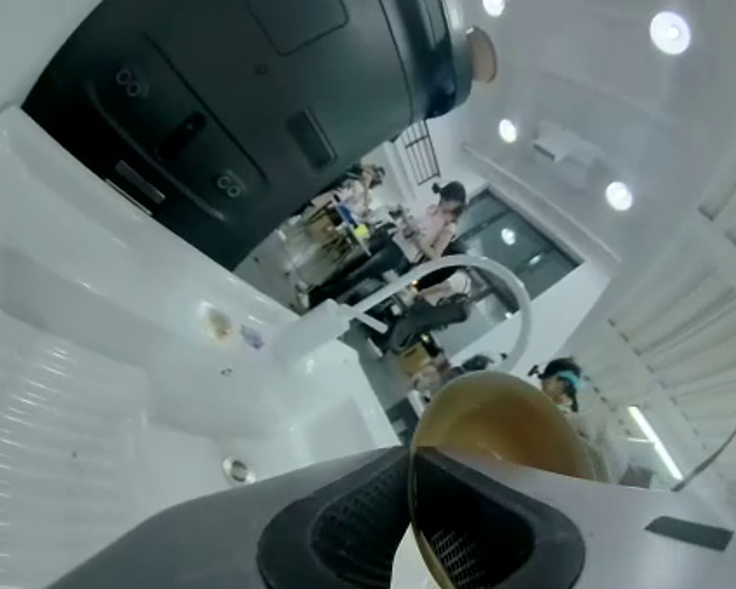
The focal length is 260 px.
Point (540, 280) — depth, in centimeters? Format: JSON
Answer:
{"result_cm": 437.4}
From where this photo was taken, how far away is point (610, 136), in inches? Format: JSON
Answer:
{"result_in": 93.3}
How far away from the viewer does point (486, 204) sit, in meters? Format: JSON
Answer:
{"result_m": 5.634}
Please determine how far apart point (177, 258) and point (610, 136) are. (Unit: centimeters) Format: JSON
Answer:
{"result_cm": 446.5}
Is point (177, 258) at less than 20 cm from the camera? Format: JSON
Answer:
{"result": false}
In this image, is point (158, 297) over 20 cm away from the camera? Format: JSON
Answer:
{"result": true}
